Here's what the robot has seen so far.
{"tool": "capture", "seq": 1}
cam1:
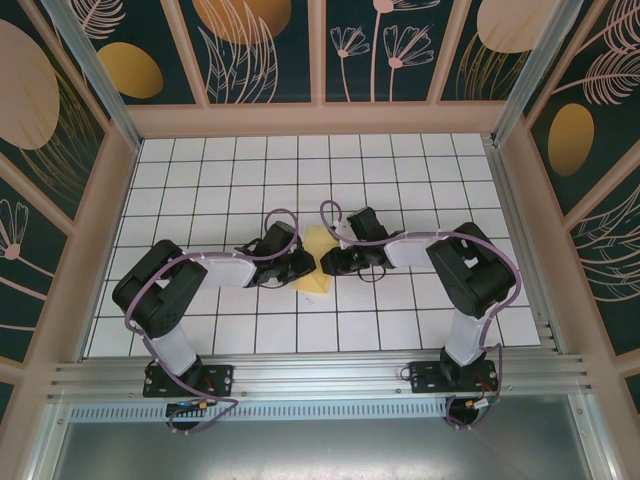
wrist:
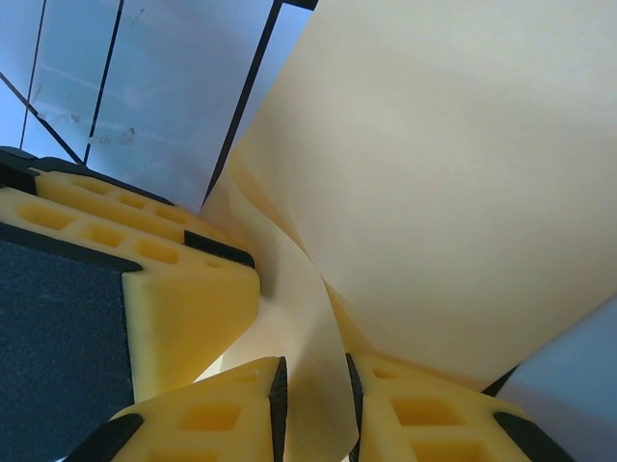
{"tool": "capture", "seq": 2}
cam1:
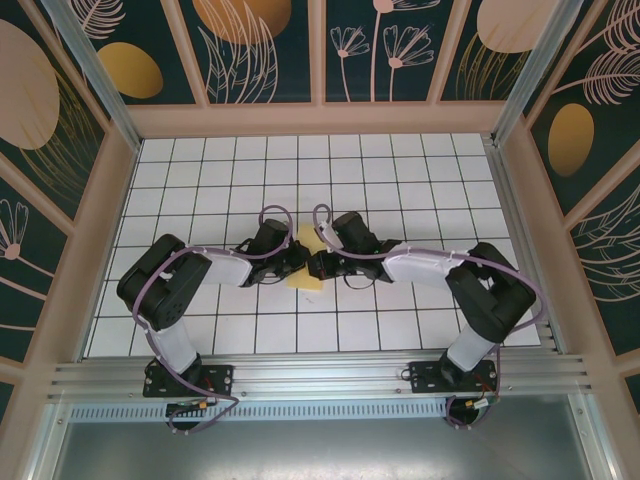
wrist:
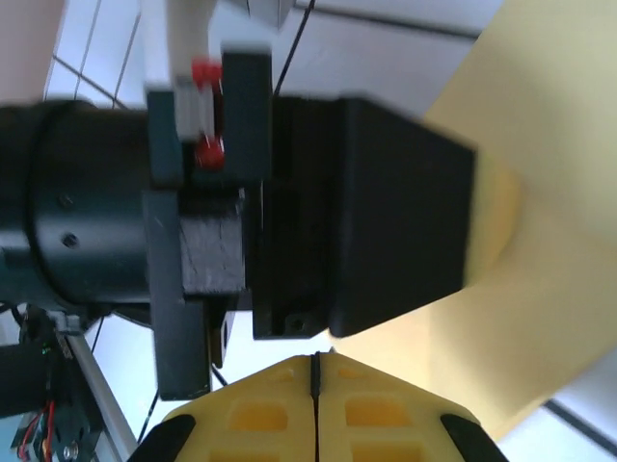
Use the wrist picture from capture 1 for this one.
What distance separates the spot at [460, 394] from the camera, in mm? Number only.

69

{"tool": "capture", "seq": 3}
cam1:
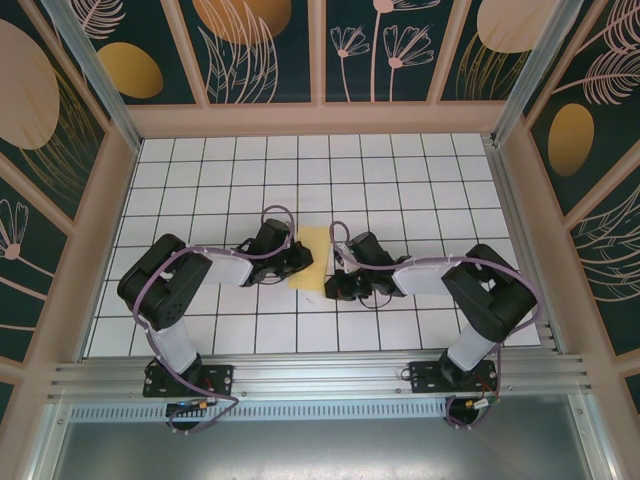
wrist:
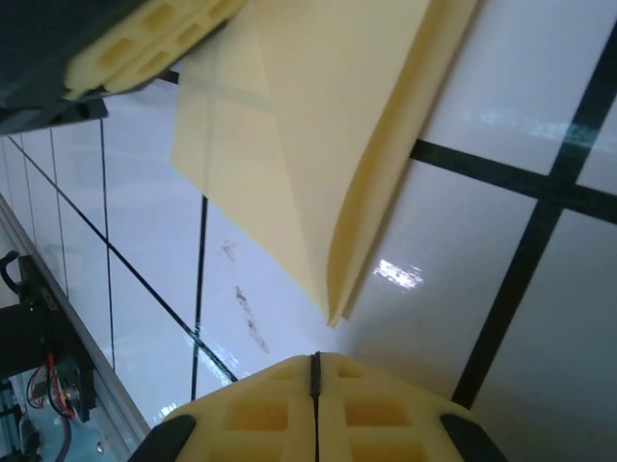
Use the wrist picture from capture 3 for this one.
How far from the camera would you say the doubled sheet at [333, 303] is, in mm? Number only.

95

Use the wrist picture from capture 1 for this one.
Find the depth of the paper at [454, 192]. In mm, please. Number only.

81

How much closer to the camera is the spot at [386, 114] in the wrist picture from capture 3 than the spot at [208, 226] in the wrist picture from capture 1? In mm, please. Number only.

47

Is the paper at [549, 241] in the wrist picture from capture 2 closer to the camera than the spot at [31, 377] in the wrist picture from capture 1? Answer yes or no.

no

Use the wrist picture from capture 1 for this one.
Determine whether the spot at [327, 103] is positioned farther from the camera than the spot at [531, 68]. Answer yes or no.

yes

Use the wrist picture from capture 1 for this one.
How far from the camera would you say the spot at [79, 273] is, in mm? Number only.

69

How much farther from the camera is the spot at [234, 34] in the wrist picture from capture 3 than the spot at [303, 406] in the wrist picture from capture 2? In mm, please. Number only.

41

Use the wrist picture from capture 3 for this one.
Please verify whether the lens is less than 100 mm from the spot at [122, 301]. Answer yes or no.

no

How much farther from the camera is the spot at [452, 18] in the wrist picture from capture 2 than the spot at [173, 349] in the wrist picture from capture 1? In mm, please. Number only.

64

